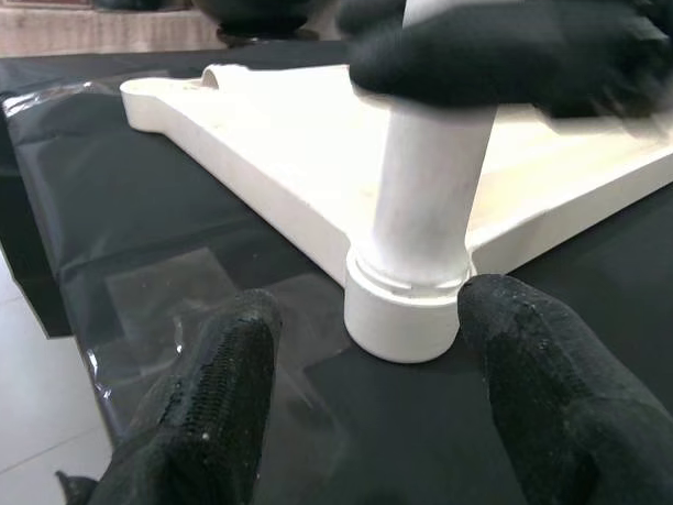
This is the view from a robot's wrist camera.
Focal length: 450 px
### So how far away from us is pixel [512, 446] in this picture? Round it.
3 inches

### So how far away from us is pixel [488, 381] in this picture? Round it.
3 inches

### So how far away from us is pixel [76, 90] in this picture? Round it.
18 inches

### So how far away from us is pixel [454, 52] in this picture? Round it.
4 inches

### So how far away from us is pixel [205, 46] in this picture? Round it.
47 inches

### So how far away from us is pixel [232, 308] in this picture? Round it.
3 inches

### I'd like the distance from the camera to pixel [96, 318]. Round it.
9 inches

